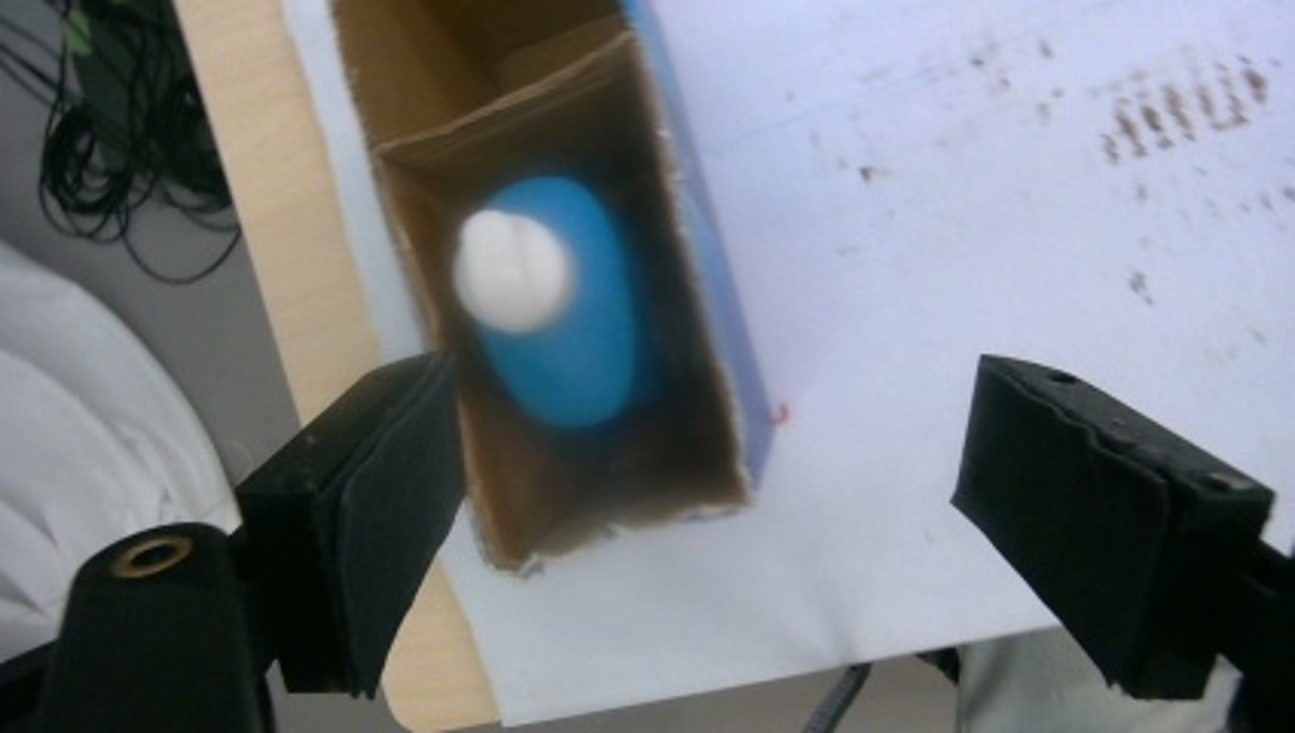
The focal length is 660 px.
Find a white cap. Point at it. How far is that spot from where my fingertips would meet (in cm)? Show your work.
Where the fingertips would meet: pixel (708, 405), depth ≈ 11.2 cm
White cap: pixel (514, 270), depth ≈ 18.1 cm
Forward = object depth - fingertip depth = 18.1 - 11.2 = 6.9 cm
Right of the fingertips ≈ -4.6 cm
Down from the fingertips ≈ -3.3 cm
Straight-line distance = √(forward² + right² + down²) = √(6.9² + (-4.6)² + (-3.3)²) = 8.9 cm
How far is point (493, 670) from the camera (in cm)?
40.5
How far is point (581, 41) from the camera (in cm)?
36.5
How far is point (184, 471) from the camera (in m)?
1.15
